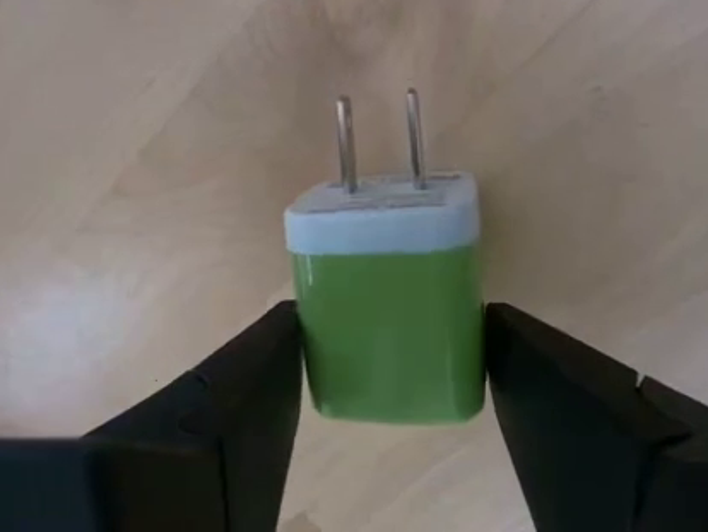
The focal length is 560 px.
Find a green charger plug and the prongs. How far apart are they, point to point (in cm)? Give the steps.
Green charger plug: at (389, 283), depth: about 9.2 cm
Prongs: at (418, 141), depth: about 10.8 cm
Difference across the image: about 2.7 cm
Depth difference = 10.8 - 9.2 = 1.6 cm
Total distance = sqrt(difference across the image^2 + depth difference^2) = sqrt(2.7^2 + 1.6^2) = 3.1 cm
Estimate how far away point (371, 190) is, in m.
0.105
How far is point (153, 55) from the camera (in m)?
0.122
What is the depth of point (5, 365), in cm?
15.8
